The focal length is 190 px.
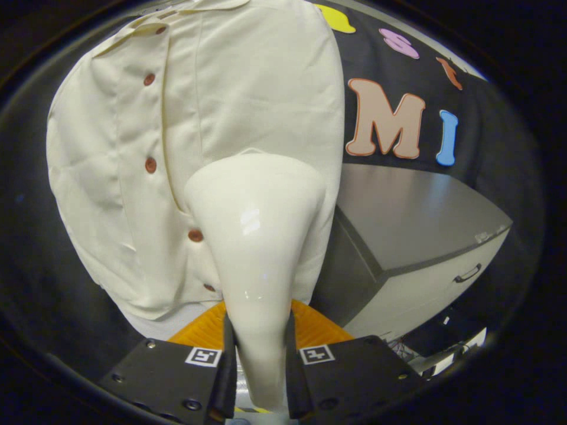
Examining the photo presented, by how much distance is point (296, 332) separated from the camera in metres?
0.086

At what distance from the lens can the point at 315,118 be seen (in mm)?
131

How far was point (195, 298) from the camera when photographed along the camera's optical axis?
0.192 meters

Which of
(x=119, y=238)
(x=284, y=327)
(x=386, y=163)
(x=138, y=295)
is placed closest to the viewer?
(x=284, y=327)

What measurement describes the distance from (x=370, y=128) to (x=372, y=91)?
153mm

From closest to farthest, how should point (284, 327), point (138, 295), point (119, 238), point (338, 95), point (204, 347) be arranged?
point (204, 347), point (284, 327), point (338, 95), point (119, 238), point (138, 295)

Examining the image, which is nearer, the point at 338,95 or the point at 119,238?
the point at 338,95

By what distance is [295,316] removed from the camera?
105mm

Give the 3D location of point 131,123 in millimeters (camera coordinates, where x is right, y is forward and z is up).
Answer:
(-131, 108, 94)

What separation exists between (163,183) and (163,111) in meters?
0.074

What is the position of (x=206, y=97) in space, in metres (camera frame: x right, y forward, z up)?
(-0.057, 0.113, 0.104)

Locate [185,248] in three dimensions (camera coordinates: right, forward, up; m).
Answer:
(-0.095, 0.166, -0.041)

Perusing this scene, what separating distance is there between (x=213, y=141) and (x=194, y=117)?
0.101 ft

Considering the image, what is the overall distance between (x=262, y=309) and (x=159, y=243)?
0.413ft

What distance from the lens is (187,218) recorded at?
153 millimetres

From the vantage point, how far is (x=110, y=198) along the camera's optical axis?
0.131 meters

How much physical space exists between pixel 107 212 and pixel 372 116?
67.3 cm

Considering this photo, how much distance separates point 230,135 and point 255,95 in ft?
0.138

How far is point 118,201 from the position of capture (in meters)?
0.134

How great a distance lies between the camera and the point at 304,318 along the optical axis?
0.102 m

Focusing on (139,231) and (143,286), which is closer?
(139,231)

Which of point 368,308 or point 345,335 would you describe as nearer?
point 345,335

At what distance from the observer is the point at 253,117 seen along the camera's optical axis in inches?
4.88
